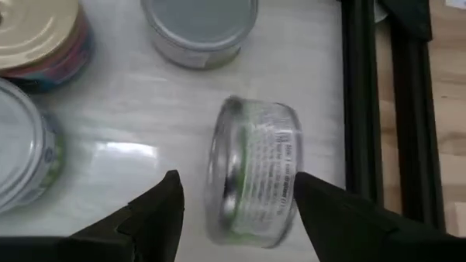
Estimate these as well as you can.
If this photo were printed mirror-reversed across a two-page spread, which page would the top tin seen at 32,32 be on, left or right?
right

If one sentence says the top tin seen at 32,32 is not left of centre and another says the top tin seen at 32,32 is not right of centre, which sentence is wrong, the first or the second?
the first

